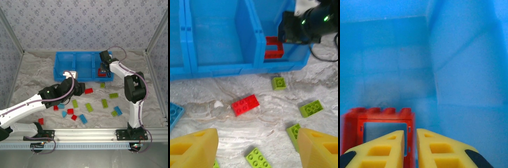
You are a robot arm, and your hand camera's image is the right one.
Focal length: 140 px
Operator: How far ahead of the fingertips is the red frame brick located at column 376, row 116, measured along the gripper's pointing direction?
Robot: 18 mm
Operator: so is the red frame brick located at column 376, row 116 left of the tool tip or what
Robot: Yes
